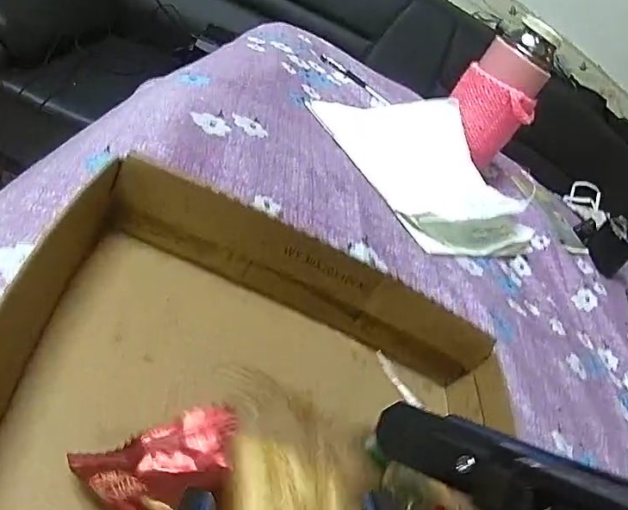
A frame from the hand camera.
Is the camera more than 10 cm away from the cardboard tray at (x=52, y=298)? Yes.
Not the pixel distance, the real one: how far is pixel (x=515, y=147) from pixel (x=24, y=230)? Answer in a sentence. The distance is about 150.2 cm.
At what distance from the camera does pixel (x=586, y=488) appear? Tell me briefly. Depth: 8.5 cm.
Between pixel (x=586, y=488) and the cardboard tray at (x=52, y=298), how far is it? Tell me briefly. Best guess: 17.3 cm.
